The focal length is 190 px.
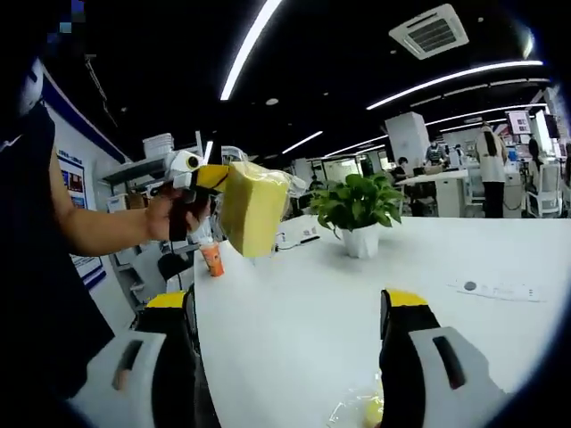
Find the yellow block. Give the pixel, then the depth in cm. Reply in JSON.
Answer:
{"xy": [253, 207], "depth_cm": 16.3}

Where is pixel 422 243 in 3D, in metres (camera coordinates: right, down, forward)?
(0.540, 0.132, 0.601)

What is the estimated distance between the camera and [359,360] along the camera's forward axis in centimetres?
24.7

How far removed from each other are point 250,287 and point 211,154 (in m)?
4.585

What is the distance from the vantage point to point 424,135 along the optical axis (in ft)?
13.769

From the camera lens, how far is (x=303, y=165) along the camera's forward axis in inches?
222.38

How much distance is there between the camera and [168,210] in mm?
273

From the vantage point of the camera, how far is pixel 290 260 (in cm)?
85.1

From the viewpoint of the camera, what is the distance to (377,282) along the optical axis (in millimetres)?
486

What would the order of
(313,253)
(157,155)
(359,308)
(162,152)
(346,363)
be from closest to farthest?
(346,363) < (359,308) < (313,253) < (157,155) < (162,152)

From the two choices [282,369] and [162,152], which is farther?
[162,152]

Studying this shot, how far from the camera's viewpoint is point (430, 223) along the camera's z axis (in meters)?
0.759

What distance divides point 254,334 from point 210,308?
241 mm

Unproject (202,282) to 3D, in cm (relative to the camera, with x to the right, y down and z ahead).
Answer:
(-40.3, 34.3, 79.2)

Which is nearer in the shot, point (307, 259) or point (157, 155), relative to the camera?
point (307, 259)

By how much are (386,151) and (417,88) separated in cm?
281.3

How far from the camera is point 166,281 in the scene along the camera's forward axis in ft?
3.759

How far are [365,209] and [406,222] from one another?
0.473 m
